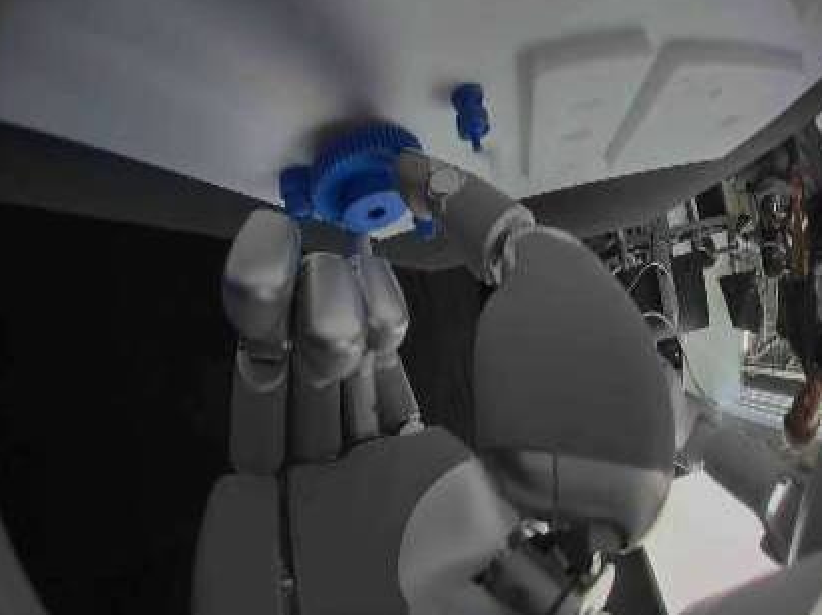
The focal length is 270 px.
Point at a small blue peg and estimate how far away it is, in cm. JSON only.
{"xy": [471, 105], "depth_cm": 10.1}
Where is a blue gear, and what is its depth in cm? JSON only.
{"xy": [362, 183], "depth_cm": 12.4}
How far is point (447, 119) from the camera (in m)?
0.123
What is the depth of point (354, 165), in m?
0.118
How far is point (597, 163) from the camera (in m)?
0.179
